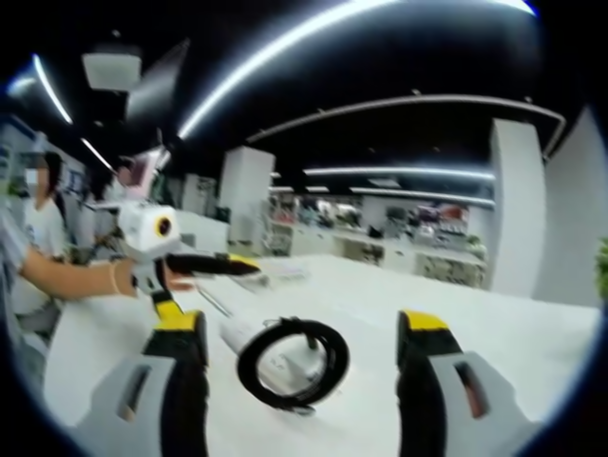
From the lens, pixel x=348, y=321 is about 38.9 centimeters away.
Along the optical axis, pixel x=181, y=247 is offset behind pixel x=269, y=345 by 13.7 centimeters.
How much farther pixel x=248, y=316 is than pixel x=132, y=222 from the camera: 11.8 centimeters.
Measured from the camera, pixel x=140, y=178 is 67.3 centimeters away.
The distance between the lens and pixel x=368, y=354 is 26.8 centimeters.
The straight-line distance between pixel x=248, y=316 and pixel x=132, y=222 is 23.7 centimeters.
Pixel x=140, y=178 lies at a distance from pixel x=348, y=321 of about 98.0 centimeters.
